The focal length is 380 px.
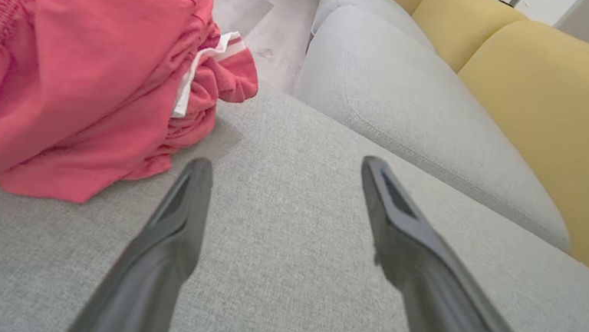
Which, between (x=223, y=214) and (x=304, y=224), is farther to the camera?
(x=304, y=224)

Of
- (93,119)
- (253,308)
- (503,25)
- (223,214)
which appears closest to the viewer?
(93,119)

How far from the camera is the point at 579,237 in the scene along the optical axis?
2.535ft

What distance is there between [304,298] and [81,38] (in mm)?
180

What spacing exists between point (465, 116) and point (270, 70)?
0.816 m

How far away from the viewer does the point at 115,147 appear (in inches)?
7.74

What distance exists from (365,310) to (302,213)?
0.257ft

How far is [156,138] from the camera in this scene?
20.3 centimetres

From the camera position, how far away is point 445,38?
1849mm

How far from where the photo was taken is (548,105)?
1033 millimetres

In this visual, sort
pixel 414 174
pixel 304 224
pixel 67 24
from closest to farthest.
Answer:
pixel 67 24 → pixel 304 224 → pixel 414 174

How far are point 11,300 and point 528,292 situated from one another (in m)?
0.402

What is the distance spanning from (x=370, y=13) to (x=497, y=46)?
51.3 cm

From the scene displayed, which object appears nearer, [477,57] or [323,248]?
[323,248]

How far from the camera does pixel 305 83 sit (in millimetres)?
977

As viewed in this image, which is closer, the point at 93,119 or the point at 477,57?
the point at 93,119

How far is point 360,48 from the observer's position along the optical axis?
0.949m

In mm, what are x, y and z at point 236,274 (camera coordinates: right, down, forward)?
(-33, 61, 216)

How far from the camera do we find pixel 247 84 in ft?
0.969

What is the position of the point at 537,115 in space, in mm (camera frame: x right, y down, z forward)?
(684, -141, 1047)

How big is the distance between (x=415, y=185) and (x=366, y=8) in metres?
1.318

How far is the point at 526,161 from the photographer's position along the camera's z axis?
1.004 m

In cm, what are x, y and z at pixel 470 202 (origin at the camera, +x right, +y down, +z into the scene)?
(22.1, 4.6, 47.8)
